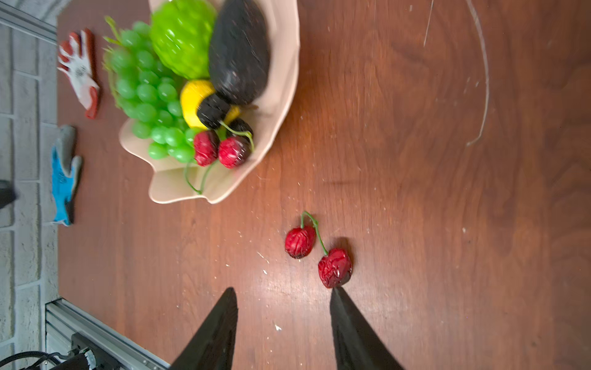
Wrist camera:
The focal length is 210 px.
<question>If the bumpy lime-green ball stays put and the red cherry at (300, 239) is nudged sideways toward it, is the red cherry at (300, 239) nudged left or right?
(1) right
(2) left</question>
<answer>2</answer>
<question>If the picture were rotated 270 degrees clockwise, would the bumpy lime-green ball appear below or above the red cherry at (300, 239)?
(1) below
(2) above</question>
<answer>1</answer>
